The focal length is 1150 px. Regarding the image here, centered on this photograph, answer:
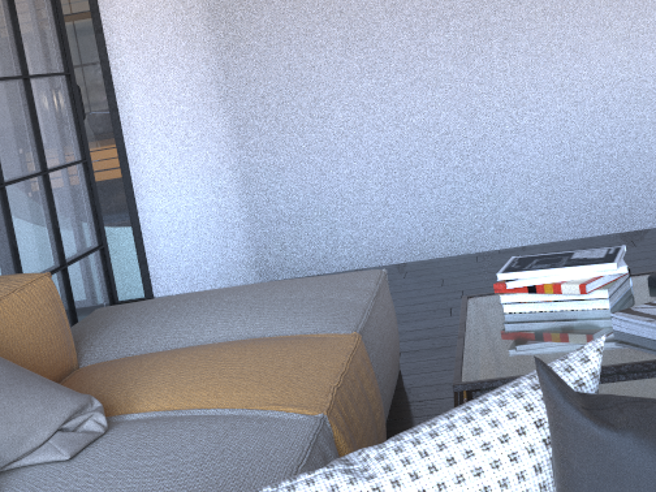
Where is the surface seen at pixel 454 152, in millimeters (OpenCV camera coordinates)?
(623, -459, 5698)

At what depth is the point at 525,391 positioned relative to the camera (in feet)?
3.19

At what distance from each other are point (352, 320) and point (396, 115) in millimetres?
2744

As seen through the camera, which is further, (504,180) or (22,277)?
(504,180)

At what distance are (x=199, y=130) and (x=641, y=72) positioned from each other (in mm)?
2175

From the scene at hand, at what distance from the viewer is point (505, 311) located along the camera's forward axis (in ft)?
8.74

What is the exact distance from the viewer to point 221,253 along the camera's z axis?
5948 mm

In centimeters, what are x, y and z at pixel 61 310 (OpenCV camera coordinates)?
(-70, 17, 302)

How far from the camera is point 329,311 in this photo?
3.20 m

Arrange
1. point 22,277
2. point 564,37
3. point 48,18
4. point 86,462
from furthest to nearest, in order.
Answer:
point 564,37 → point 48,18 → point 22,277 → point 86,462

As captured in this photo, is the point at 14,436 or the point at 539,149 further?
the point at 539,149

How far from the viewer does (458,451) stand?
94 cm

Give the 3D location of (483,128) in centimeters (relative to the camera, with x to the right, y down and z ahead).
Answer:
(76, -58, 565)

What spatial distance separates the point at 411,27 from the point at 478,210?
3.12 ft

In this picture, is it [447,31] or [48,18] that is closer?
[48,18]

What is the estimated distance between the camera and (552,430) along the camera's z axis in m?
0.87

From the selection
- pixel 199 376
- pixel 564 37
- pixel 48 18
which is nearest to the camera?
pixel 199 376

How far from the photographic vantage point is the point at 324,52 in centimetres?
570

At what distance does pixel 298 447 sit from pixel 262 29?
12.8 feet

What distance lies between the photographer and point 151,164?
19.4 ft

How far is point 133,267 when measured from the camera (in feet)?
19.8

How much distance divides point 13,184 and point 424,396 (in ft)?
5.61

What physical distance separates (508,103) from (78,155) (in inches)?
82.8
